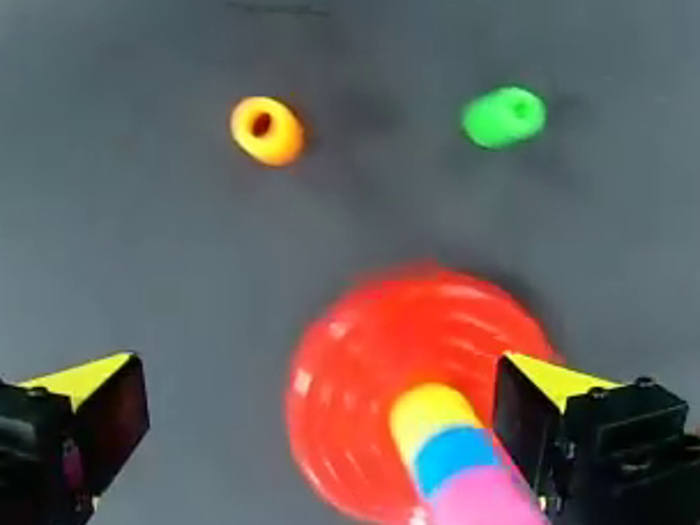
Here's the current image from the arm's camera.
Along the viewing direction, how far away is the spot at x=664, y=187 (mm)? A rough figure will do. About 292 mm.
I'd like the distance from the camera to the spot at x=394, y=5. (in mm) A rough figure will do. About 270 mm.
What is the distance between the camera and the spot at x=226, y=369 (mm)? A rough figure will do. About 298 mm.
How far back from the lens is the spot at x=256, y=28 (mm)? A rough figure will do. About 269 mm.
I need to know: is the spot at x=137, y=484 over 230 mm from the camera? Return a boolean. True
